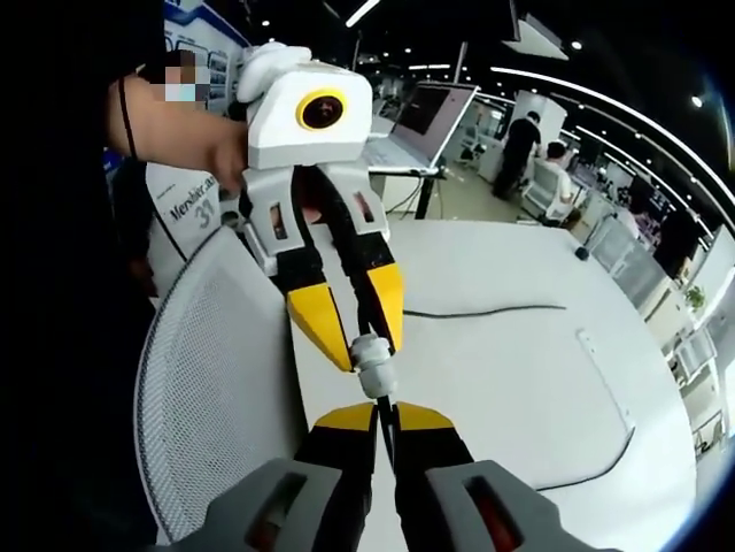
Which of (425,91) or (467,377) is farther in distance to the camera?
(425,91)

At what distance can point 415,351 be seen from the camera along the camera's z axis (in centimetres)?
34.7

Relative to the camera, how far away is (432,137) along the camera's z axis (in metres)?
0.502

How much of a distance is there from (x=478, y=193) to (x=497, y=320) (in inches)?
121.22

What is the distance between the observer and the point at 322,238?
506 mm

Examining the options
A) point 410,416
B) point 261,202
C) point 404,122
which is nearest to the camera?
point 410,416

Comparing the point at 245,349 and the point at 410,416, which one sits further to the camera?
the point at 245,349

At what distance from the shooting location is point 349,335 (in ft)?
1.153

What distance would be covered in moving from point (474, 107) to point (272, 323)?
571.2cm

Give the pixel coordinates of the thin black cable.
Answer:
(385, 403)

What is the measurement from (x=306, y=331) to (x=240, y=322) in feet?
0.659

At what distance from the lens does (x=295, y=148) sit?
0.119m

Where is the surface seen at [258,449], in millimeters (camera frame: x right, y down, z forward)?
(-128, 177, 198)

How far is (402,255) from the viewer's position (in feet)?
1.656

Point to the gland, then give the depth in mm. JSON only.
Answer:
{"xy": [370, 358], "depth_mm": 115}

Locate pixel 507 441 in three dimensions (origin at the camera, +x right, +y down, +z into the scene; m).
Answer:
(0.181, 0.217, 0.253)

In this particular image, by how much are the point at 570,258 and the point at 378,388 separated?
91.7 centimetres

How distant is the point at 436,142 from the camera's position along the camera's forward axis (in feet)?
1.592

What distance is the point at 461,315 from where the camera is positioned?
0.411m
